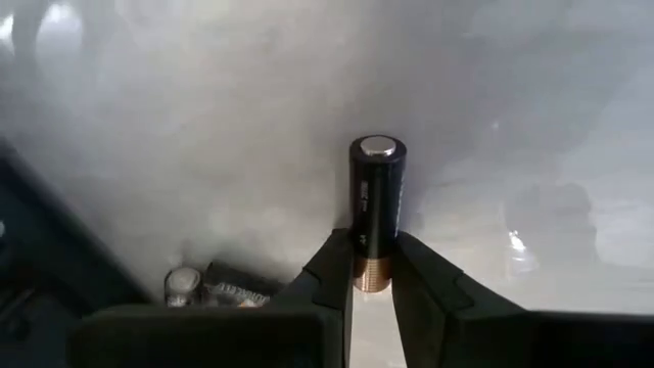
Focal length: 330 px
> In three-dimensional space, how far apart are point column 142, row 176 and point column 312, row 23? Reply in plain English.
They're about 7.4 cm apart.
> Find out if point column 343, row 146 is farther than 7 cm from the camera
Yes
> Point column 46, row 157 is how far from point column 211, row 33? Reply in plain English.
Around 7.5 cm.
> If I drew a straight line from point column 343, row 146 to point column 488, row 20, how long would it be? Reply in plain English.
About 4.6 cm.
